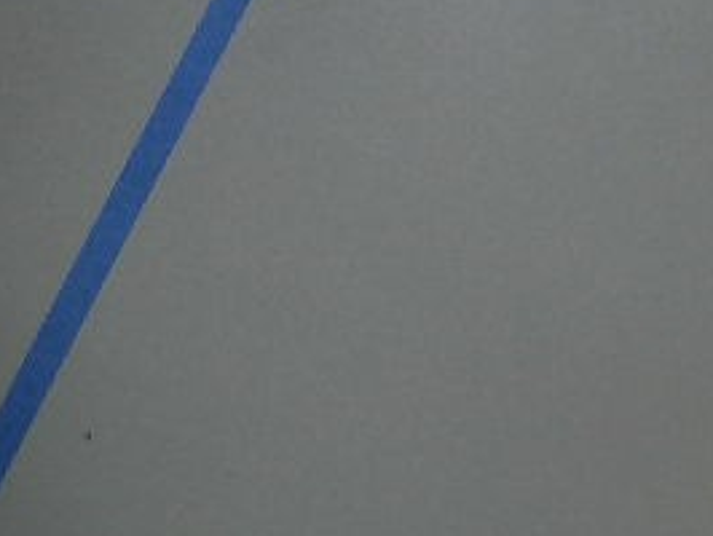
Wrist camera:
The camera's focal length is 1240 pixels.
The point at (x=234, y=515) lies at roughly 0.36 m from the camera.
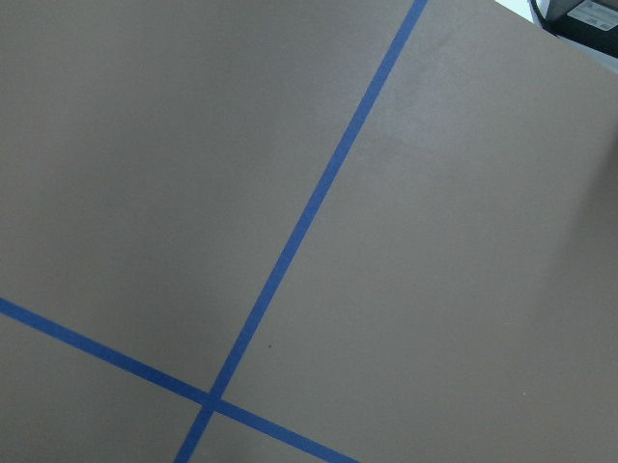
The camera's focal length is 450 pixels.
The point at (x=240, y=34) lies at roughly 0.35 m from the camera.
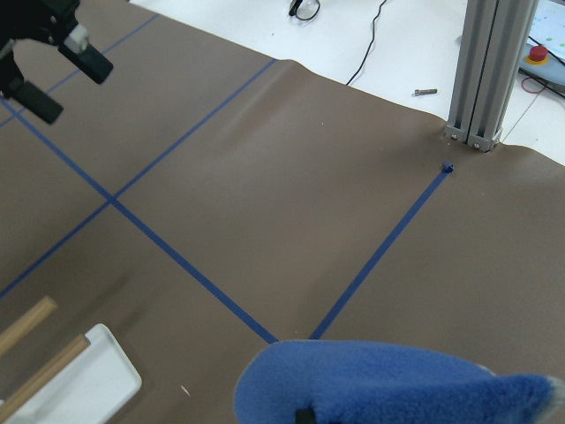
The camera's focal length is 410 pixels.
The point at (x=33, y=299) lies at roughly 0.58 m from the camera.
